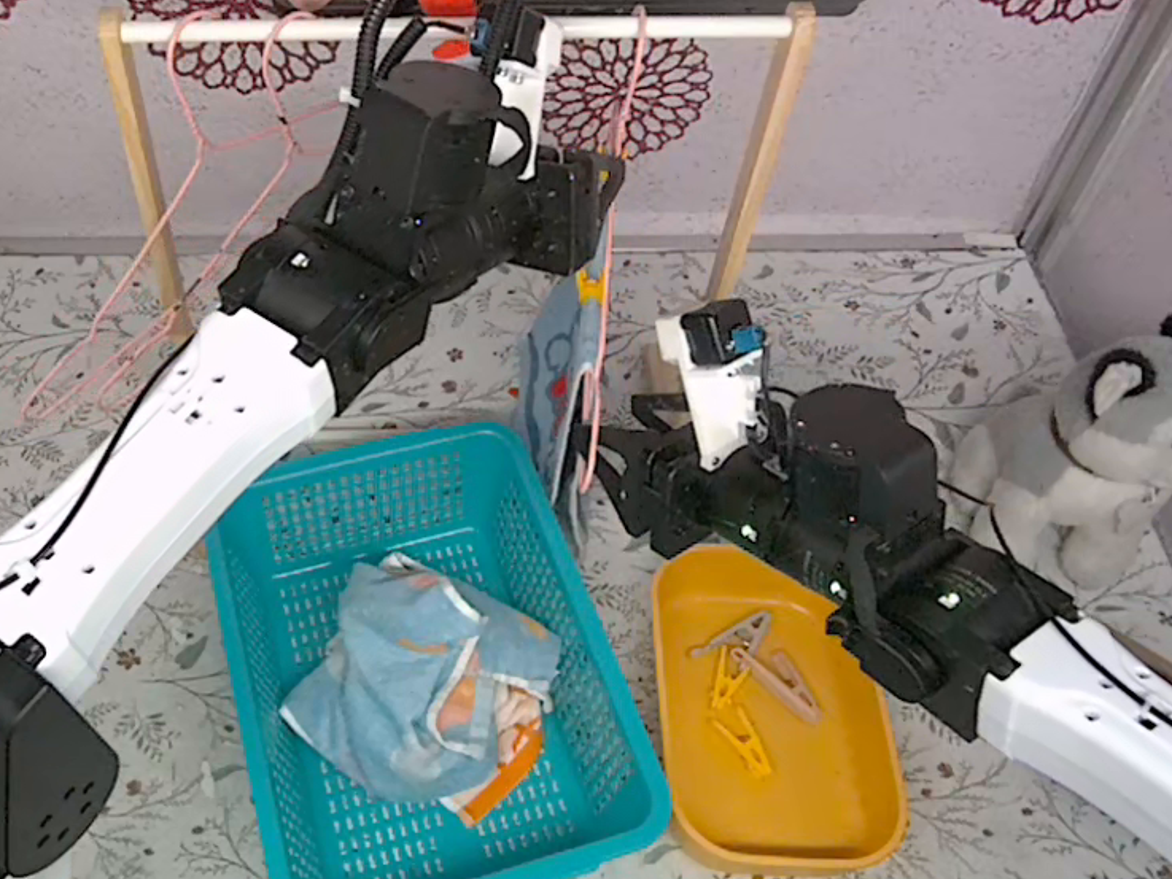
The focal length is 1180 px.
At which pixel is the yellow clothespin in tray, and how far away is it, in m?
(738, 731), 0.893 m
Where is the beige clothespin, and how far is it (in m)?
(776, 671), 0.920 m
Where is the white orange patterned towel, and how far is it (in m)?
(520, 714), 0.891 m
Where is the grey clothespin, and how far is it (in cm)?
(746, 631), 94.8 cm
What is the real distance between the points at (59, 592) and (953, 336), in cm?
96.9
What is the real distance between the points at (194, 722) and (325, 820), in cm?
12.9
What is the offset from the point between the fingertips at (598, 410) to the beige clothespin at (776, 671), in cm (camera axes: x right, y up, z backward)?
16.2, -21.0, -15.6
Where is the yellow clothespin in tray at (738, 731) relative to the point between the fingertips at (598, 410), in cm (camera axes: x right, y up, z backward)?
12.5, -24.8, -12.9
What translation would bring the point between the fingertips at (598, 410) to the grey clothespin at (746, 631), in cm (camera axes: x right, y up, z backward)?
14.6, -18.5, -18.4
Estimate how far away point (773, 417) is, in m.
0.710
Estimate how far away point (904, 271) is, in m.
1.225
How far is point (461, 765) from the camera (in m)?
0.842
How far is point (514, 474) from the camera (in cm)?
94.7
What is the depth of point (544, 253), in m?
0.678
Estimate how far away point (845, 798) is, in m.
0.875
